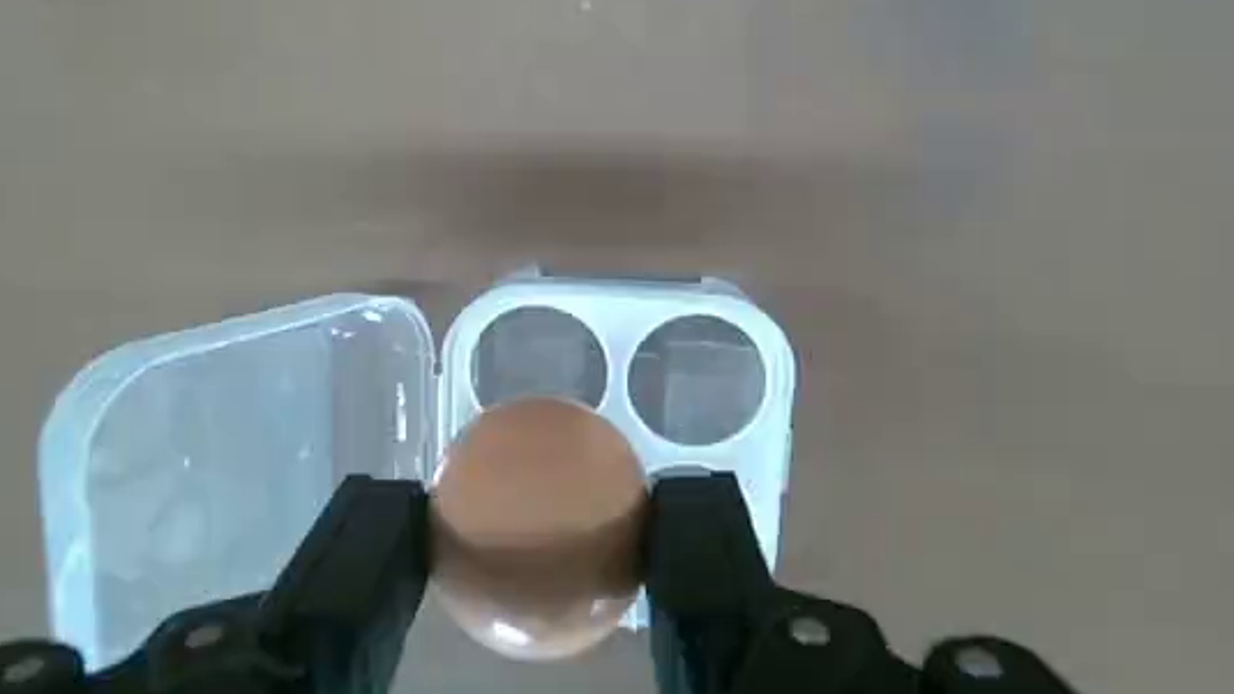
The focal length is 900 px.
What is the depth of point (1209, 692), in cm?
31.3
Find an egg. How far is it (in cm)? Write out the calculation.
Location: (540, 485)
Edges: (523, 659), (549, 397)
Apparent span = √((549 - 523)² + (659 - 397)²) = 263 px
True span ≈ 3.7 cm
Depth = focal length · true span / apparent span = 900 · 3.7 / 263 = 12.7 cm
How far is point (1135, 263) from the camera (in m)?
0.287
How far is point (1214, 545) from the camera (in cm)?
30.3
